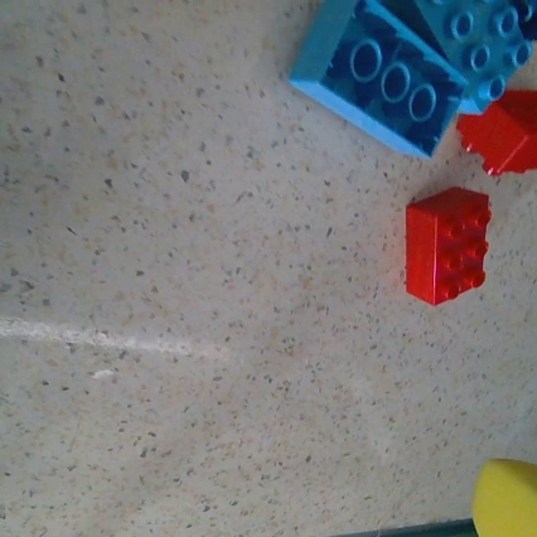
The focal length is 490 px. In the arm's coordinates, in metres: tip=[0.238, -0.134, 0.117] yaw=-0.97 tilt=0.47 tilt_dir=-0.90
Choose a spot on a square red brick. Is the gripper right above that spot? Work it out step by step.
Square red brick: pixel (446, 246)
Spot straight below the gripper: (97, 283)
Gap right in the image ~ 0.154 m
Gap up in the image ~ -0.003 m
Image right, in the arm's axes = (cos(yaw), sin(yaw)) = (cos(-0.97), sin(-0.97)) = (0.565, -0.825)
Image up, in the arm's axes = (-sin(yaw), cos(yaw)) = (0.825, 0.565)
Move = gap right * image right + gap up * image up = 0.154 * (0.565, -0.825) + (-0.003) * (0.825, 0.565) = (0.085, -0.129) m
Goal = tip + move = (0.238, -0.134) + (0.085, -0.129) = (0.323, -0.263) m
Distance to move = sqrt(0.085**2 + (-0.129)**2) = 0.154 m
Lined up (within 0.02 m)? 0.154 >= 0.02, so no
